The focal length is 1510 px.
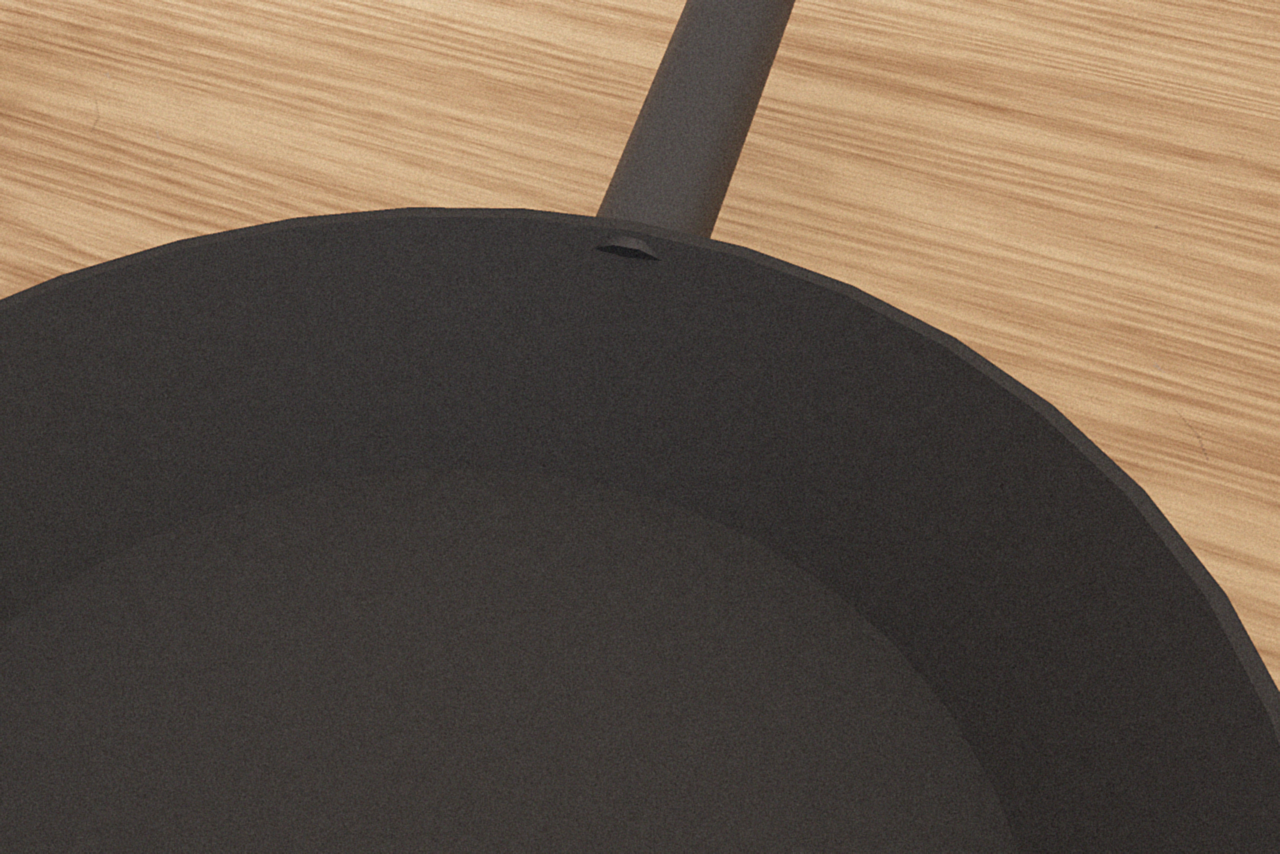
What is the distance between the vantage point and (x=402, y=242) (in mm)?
275

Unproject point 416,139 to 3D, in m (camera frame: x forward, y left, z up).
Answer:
(0.373, 0.055, 0.071)

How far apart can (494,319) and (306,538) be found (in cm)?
5.2

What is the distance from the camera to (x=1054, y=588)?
0.231 meters

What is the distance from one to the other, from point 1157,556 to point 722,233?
15.3 cm

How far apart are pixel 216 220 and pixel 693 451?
0.465ft

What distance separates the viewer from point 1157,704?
0.211 metres

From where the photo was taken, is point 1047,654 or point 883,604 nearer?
point 1047,654

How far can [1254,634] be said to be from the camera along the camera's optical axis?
0.853 feet

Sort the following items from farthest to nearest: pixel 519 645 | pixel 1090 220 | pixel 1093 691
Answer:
pixel 1090 220
pixel 519 645
pixel 1093 691

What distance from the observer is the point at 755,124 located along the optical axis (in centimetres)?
37.7

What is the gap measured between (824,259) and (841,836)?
0.148 m

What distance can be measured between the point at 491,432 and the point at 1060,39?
21.4 centimetres

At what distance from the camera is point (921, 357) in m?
0.249

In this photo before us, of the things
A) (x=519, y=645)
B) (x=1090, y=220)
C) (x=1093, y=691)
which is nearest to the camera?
(x=1093, y=691)

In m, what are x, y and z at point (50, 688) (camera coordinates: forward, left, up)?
(0.250, 0.098, -0.043)

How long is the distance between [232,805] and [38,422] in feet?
0.254

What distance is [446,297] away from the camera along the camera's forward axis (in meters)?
0.277

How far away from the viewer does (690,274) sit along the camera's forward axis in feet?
0.880

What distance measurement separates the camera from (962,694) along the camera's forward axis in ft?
0.796

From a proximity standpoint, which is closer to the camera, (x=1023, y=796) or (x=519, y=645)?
(x=1023, y=796)

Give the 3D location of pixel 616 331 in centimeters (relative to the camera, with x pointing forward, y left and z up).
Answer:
(27.5, 0.4, 1.7)

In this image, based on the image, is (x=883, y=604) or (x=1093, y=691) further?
(x=883, y=604)
